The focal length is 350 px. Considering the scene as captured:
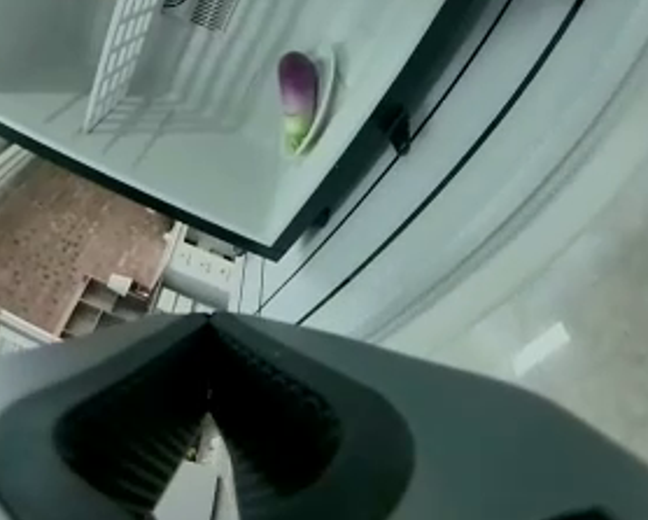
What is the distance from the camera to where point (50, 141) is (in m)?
0.294

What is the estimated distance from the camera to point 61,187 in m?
2.975

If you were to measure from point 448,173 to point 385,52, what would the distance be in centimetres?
12.7

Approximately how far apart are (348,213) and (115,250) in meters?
3.343

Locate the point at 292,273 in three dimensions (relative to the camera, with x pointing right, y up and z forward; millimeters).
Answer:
(-40, -19, 475)

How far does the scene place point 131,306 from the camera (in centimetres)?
292.6

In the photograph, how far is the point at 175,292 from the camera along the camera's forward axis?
2.959m

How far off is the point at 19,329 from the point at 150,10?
1.843 metres

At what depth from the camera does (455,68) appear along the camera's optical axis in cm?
29.7

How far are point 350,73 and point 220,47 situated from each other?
21.5cm

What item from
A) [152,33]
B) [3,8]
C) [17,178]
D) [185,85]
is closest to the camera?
[3,8]

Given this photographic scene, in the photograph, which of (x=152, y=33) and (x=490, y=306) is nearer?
(x=490, y=306)

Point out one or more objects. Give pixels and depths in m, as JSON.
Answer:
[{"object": "eggplant", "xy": [299, 96], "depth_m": 0.382}]

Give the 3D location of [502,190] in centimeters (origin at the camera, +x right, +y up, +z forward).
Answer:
(12.4, 4.2, 24.2)

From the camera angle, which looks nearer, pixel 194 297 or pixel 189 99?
pixel 189 99

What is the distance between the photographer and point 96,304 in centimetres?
274.8

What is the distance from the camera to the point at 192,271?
9.667 feet

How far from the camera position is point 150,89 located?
0.444m
